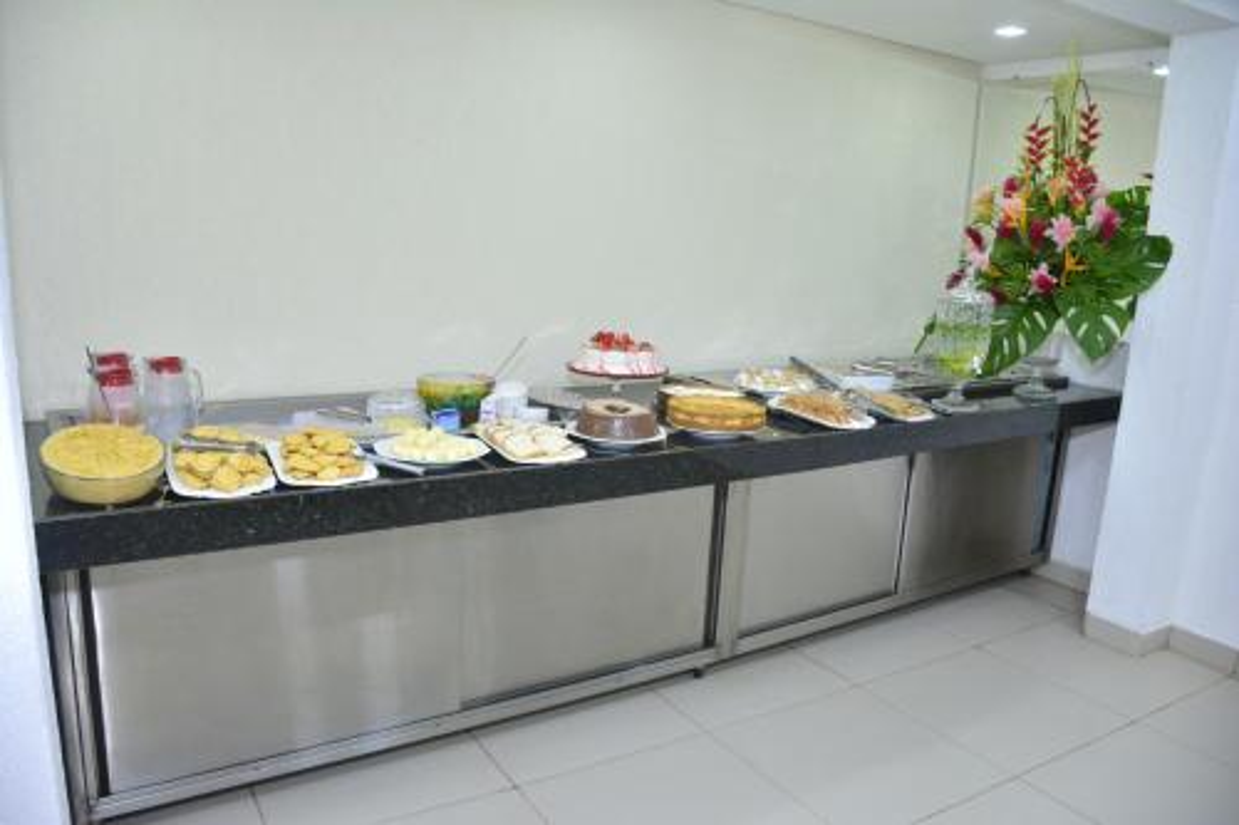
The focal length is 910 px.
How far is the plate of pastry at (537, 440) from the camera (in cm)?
200.8
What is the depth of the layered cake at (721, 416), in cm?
225.8
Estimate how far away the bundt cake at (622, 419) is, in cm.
211.2
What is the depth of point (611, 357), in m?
2.418
